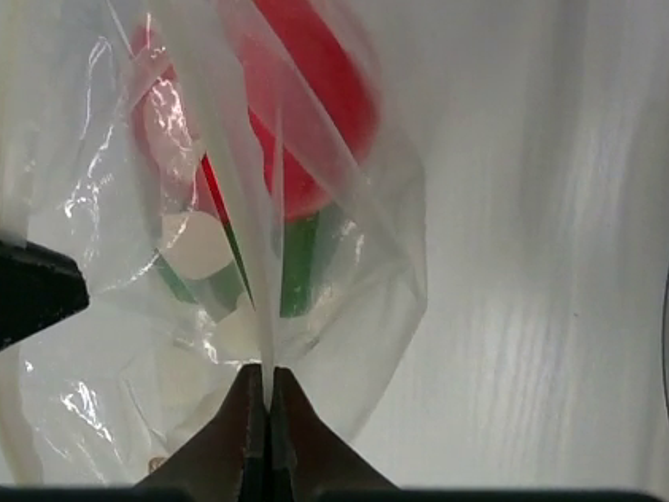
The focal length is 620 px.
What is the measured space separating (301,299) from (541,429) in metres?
0.129

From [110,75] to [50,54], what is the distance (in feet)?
0.132

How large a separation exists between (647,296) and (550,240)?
0.045 meters

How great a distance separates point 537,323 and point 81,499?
10.80 inches

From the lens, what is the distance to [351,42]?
0.280 metres

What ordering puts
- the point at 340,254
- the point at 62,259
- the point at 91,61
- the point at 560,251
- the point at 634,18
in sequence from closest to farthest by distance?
the point at 62,259 < the point at 634,18 < the point at 560,251 < the point at 340,254 < the point at 91,61

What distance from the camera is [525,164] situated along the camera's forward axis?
0.272 meters

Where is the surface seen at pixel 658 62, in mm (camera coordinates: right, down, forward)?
(122, -71, 252)

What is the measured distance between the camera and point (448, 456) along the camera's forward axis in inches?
12.24

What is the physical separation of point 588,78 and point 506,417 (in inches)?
6.00

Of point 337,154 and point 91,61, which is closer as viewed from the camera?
point 337,154

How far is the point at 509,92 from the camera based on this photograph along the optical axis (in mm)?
268

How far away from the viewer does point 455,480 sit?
0.313 m

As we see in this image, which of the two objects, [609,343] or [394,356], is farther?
[394,356]

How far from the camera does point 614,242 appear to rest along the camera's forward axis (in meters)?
0.270

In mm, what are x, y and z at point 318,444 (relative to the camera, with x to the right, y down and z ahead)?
(-2, 30, 94)

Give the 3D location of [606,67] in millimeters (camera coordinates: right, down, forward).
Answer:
(105, -71, 257)

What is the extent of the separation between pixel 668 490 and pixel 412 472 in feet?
0.377

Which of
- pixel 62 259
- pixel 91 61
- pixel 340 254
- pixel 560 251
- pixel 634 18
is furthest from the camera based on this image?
pixel 91 61

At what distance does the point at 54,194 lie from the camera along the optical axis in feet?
1.179

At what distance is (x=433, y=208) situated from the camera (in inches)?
11.28

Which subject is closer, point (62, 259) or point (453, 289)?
point (62, 259)

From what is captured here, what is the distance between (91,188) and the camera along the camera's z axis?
35.6 centimetres
